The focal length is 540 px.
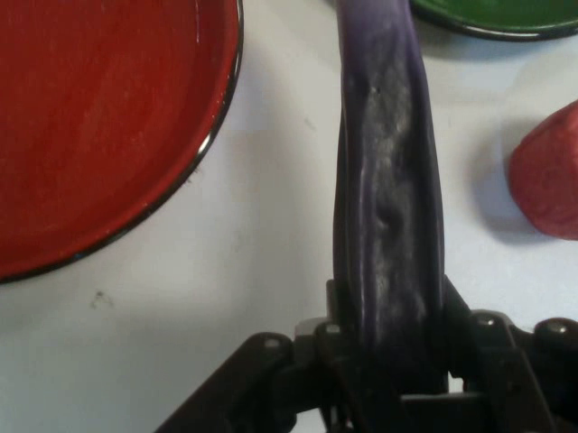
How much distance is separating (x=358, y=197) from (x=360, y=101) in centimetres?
2.9

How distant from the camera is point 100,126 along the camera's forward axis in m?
0.274

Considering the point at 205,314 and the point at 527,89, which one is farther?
the point at 527,89

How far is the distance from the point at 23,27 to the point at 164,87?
7.7 cm

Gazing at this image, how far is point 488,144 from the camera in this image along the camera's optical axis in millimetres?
298

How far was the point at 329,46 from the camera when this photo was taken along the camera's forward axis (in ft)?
0.976

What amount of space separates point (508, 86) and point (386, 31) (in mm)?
165

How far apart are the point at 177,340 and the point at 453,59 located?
0.210 m

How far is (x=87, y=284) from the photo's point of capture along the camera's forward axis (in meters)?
0.267

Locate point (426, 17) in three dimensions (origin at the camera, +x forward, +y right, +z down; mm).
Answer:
(276, 69, -100)

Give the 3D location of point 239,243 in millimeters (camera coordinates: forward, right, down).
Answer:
(277, -25, 14)

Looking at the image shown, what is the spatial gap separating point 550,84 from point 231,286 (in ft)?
0.682

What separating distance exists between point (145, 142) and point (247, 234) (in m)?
0.068

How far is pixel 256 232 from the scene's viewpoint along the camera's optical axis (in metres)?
0.279

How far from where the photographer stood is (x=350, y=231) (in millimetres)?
160

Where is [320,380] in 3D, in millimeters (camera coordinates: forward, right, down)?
(131, 7, 39)

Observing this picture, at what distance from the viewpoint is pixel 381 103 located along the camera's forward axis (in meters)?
0.164

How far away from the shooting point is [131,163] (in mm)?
272

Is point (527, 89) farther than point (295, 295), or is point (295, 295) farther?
point (527, 89)

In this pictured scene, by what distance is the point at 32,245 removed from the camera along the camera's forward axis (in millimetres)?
252

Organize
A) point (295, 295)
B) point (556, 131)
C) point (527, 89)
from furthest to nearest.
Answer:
point (527, 89) > point (295, 295) > point (556, 131)

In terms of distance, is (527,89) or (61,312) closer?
(61,312)

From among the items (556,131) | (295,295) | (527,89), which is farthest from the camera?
(527,89)
